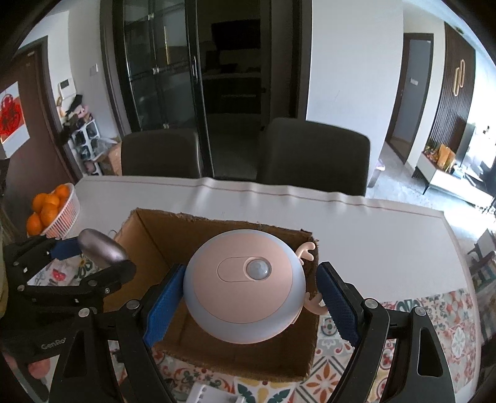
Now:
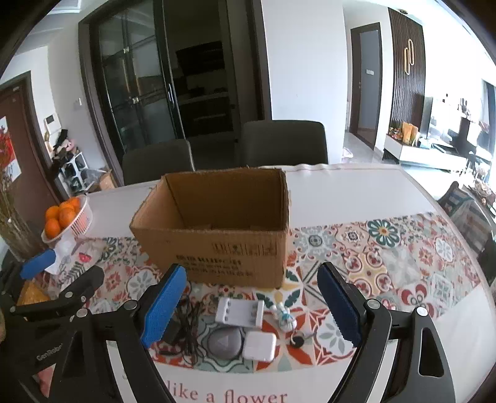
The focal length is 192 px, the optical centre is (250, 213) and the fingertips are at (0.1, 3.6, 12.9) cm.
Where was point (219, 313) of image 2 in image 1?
[191, 397]
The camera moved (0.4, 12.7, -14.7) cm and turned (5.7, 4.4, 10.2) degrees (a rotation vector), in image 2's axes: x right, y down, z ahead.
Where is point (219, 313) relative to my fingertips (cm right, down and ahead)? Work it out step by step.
Match in image 1: (191, 397)
Lens distortion: too large to triangulate
Estimated depth ≈ 27.5 cm
Right of the camera ≈ -5.1 cm
Down from the camera ≈ 16.1 cm
Offset = (right, down, depth) − fingertips = (-5.1, 16.1, 27.5) − (0.1, 3.6, 12.9) = (-5.2, 12.5, 14.6) cm
Between the fingers? no
